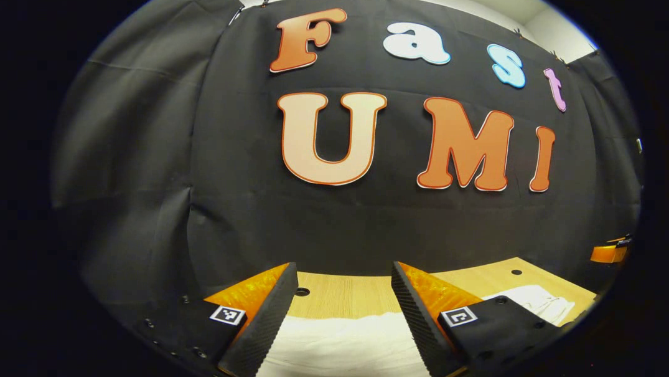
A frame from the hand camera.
1. Report the point-to-point distance between the surface at 375,104 and the surface at 235,270. Use cm. Leave out the unit.
87.5
2. Guess how far the surface at 313,78 is from the lens. Use cm. Leave out the unit.
61.7
3. Figure out whether the surface at 187,220 or the surface at 235,270 is nearer the camera.
surface at 187,220
4. Is the surface at 397,158 nearer to the camera than the surface at 291,322, or the other way round?
surface at 291,322
